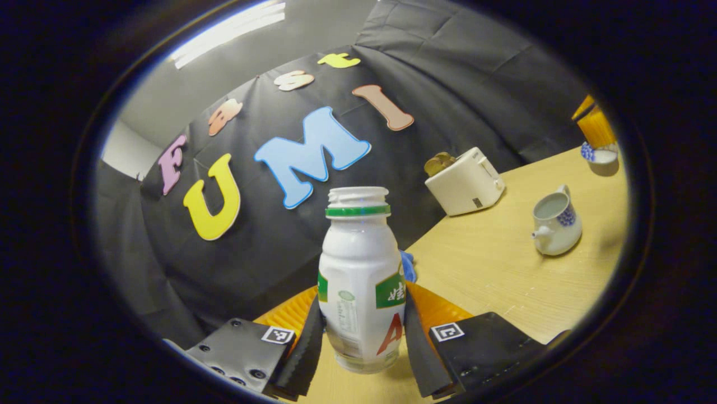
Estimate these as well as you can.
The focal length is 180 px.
The image puts point (282, 99) at a depth of 62.1 centimetres.
Straight-line distance, point (374, 236) to point (478, 230): 42.4 centimetres.
From the camera's viewpoint, the closer of point (475, 244) and point (374, 236) is point (374, 236).
Point (243, 267) is at a depth of 54.9 centimetres.
Point (384, 295) is at a depth of 8.9 centimetres.
Going straight from point (282, 99) to point (384, 295) covers 88.4 centimetres.
The distance from the camera to point (445, 254) comes out to 40.5 centimetres.
The distance from the camera to point (478, 230) comes out to 39.7 centimetres.
